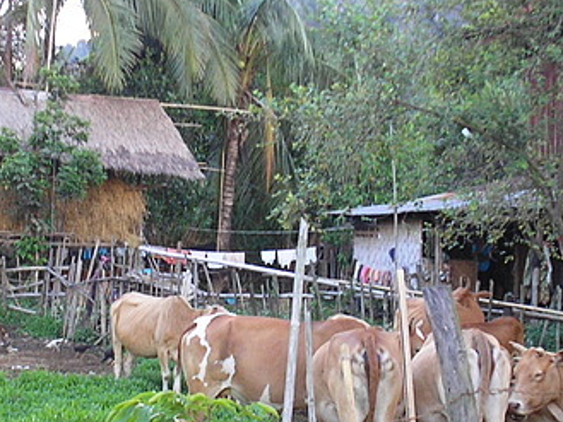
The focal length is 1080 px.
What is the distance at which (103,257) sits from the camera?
1944 centimetres

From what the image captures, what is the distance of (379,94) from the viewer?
32.2 feet

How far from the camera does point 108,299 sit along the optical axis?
15.5m

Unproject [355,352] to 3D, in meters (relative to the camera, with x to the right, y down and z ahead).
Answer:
(0.49, 0.95, 7.18)

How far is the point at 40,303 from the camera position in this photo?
59.1 feet

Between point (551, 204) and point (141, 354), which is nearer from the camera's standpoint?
point (551, 204)

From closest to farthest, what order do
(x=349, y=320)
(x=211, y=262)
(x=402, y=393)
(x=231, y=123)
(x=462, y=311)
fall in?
(x=402, y=393) < (x=349, y=320) < (x=462, y=311) < (x=211, y=262) < (x=231, y=123)

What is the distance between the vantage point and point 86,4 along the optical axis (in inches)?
896

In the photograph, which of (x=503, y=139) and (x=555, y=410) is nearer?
(x=555, y=410)

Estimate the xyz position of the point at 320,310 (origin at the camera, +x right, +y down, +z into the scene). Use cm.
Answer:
(56, 144, 1554)

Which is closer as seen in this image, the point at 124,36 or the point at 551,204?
the point at 551,204

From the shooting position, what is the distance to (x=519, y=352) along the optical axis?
8.42 m

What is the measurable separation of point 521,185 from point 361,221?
1375 centimetres

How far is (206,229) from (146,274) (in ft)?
37.4

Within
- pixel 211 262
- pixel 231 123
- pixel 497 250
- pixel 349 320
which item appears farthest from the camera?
pixel 231 123

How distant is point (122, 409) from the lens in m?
4.36

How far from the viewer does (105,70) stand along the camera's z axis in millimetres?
23379

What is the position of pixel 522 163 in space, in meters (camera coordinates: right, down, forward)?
(2.20, -0.43, 9.99)

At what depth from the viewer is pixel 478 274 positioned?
21330mm

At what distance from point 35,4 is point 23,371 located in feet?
38.9

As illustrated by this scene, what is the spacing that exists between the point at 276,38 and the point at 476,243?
7065 mm

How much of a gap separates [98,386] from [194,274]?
598cm

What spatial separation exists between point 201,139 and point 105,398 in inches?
731
